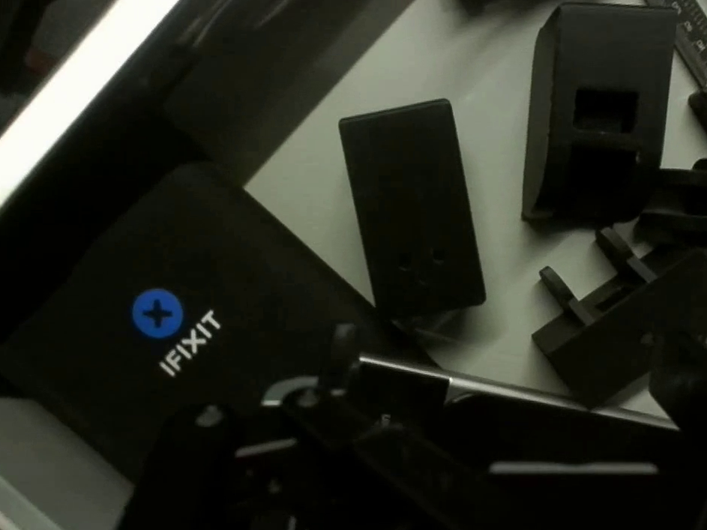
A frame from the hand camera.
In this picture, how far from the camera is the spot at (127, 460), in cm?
25.2 cm
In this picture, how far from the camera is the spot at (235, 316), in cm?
24.0 cm
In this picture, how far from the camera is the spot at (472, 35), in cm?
24.5 cm
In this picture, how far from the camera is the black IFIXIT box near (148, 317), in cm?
24.1 cm
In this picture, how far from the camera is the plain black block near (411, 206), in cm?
21.4 cm
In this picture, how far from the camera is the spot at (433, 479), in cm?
8.4 cm
